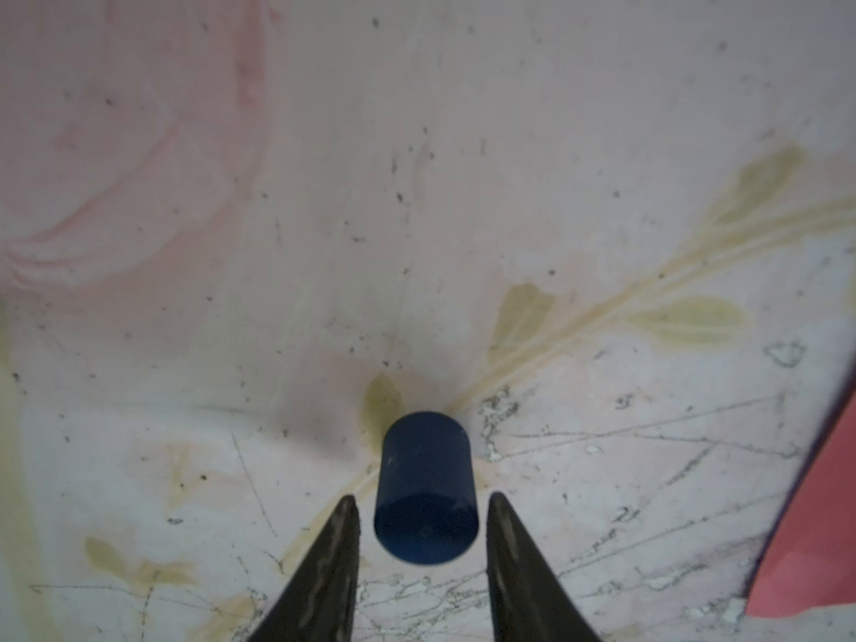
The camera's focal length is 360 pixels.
Distance the end effector must still advance to draw level with the red envelope at 849,522?
Answer:
0.4 in
State whether the red envelope at 849,522 appears left or right of the gripper.
[A] left
[B] right
Answer:
B
Give the vertical distance between the gripper's pointing direction and the red envelope at 849,522 in the hand-mounted camera view.
Answer:
Down by 0.7 in
